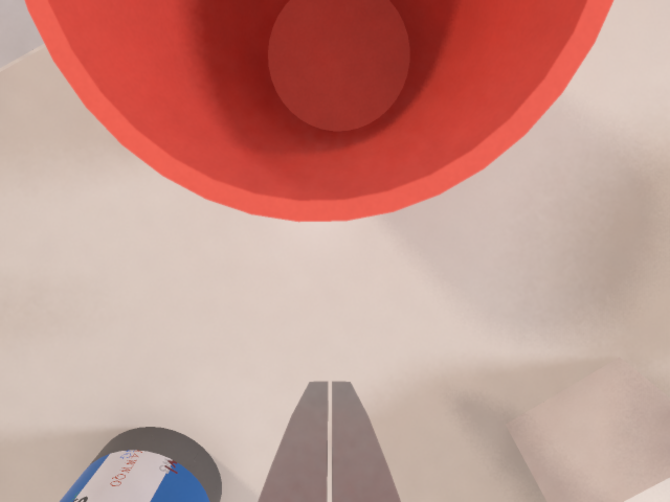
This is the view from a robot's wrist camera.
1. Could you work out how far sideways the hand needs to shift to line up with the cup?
left 0.6cm
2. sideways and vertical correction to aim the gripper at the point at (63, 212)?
left 10.2cm and up 2.9cm
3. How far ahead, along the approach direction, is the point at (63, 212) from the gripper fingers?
7.3cm
